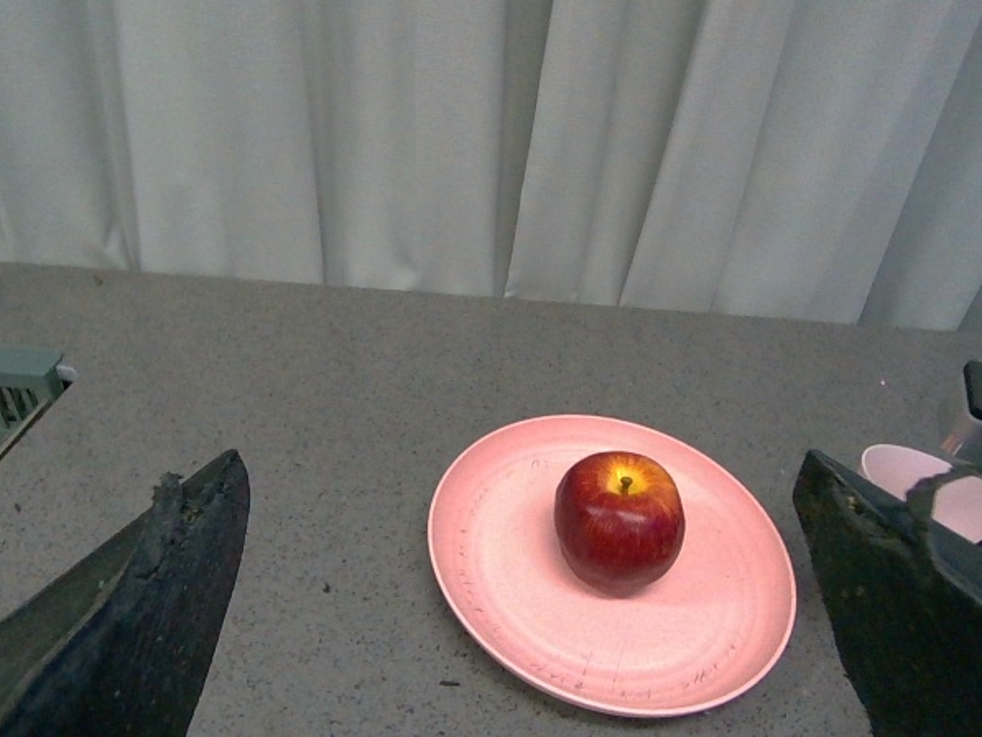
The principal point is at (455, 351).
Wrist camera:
[request] Tell me where the apple is, measured from the fingertips: x, y, z in mm, camera axes x right, y down, z forward.
[reply] (82, 69, 270)
